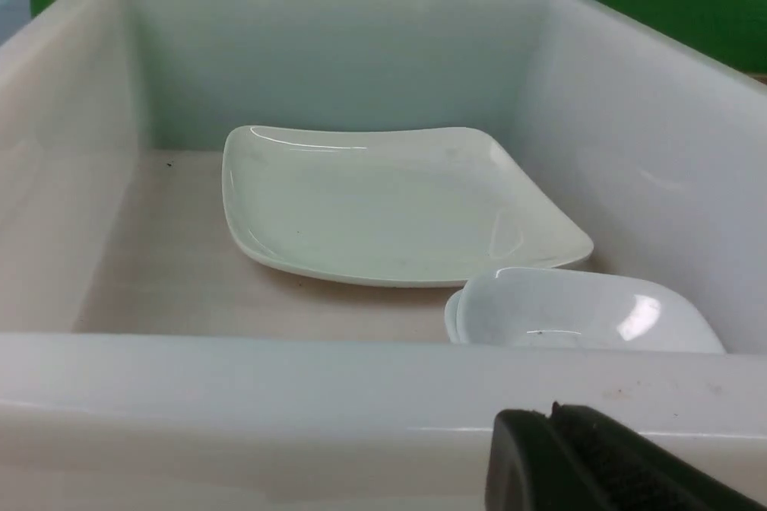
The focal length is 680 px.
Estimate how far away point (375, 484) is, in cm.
14.1
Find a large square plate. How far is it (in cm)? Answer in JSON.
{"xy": [390, 205], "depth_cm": 52.9}
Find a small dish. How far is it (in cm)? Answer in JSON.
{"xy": [580, 312], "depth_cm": 38.6}
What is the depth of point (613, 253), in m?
0.44
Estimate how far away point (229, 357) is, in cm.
14.8
